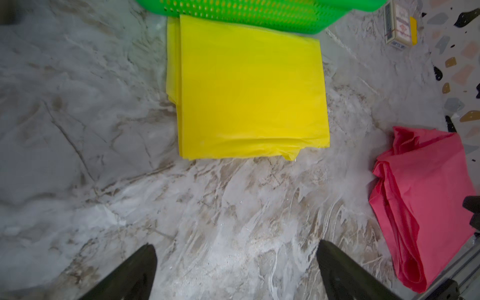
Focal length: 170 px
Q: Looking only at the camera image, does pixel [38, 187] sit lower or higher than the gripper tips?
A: Pixel [38, 187] is higher in the camera image.
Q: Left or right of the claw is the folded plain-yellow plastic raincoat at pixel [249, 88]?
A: Right, no doubt.
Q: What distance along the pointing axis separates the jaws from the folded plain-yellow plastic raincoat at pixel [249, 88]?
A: 7.2 inches in the pointing direction.
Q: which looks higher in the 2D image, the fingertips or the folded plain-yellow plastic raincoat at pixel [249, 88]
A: In the 2D image, the folded plain-yellow plastic raincoat at pixel [249, 88] appears higher than the fingertips.
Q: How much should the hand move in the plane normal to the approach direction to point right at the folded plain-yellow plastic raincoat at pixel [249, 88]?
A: It's 0.6 inches to the right and 2.4 inches up in the gripper's frame.
